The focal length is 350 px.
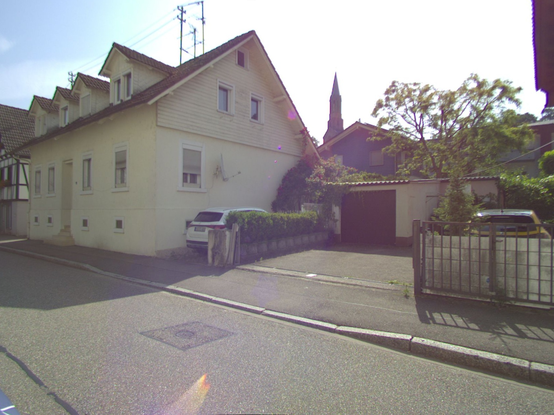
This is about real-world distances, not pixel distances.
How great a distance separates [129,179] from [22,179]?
50.2 ft

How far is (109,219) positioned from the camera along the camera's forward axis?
13228 mm

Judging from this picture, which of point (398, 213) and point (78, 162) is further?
point (78, 162)

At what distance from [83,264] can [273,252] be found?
5.94m

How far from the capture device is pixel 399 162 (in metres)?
26.9

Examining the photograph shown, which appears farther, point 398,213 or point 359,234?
point 359,234

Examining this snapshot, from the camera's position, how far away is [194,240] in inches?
428

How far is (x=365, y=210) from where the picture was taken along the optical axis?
47.2 feet

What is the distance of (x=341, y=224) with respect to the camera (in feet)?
49.1

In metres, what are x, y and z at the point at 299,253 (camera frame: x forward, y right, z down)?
(11.76, 0.75, 1.51)

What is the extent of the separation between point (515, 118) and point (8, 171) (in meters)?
33.2

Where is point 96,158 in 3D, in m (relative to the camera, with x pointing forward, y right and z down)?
(14.09, -7.61, -2.01)

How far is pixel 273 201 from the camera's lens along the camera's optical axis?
647 inches

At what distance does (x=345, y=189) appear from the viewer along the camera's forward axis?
14604 millimetres

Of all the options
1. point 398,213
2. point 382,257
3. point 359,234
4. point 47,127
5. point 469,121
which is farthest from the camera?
point 469,121

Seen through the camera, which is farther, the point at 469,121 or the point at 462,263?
the point at 469,121

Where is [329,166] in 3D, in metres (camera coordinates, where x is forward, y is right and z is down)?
(16.72, 2.47, -1.91)

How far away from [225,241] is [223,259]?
0.48 m

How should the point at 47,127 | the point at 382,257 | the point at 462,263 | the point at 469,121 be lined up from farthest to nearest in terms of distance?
the point at 469,121, the point at 47,127, the point at 382,257, the point at 462,263

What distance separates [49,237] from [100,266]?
969cm

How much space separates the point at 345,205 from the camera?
14905 mm

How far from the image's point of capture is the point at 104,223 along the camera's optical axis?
13.4 metres

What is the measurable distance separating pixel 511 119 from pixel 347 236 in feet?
46.4
